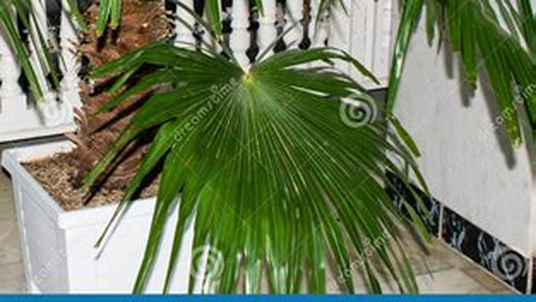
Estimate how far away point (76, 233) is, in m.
2.232
